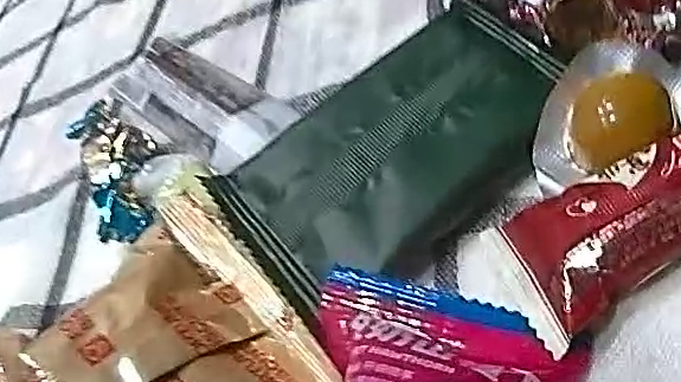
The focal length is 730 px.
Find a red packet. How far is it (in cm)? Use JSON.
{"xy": [641, 231], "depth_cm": 13.8}
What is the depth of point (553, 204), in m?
0.15
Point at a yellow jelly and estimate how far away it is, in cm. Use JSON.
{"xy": [617, 112], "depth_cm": 15.8}
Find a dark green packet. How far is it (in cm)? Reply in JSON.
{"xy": [392, 148], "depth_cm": 17.0}
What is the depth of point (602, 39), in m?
0.17
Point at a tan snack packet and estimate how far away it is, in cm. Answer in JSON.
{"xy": [155, 349], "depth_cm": 14.4}
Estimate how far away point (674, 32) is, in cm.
16.5
